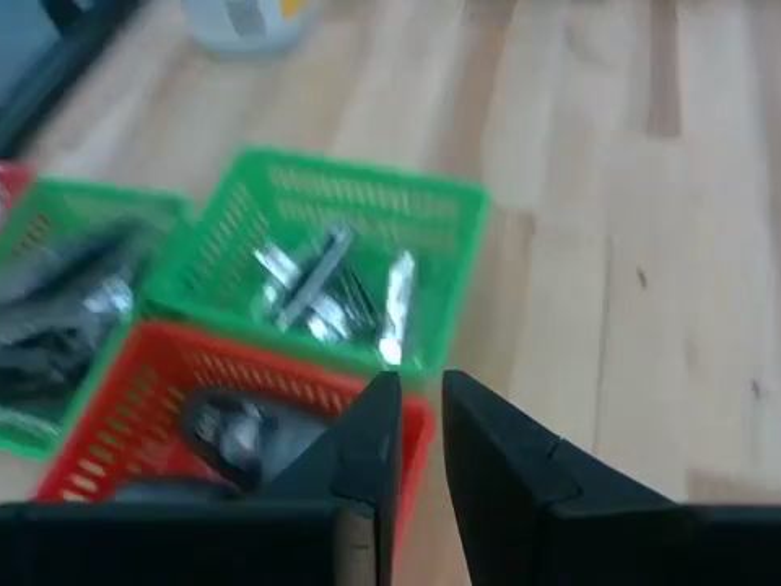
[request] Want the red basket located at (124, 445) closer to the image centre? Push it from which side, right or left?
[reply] Left.
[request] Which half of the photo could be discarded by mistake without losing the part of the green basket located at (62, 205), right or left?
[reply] Right.
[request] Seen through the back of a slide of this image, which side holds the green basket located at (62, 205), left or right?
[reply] Right.
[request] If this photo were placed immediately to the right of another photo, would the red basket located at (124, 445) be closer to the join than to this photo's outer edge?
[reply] Yes.
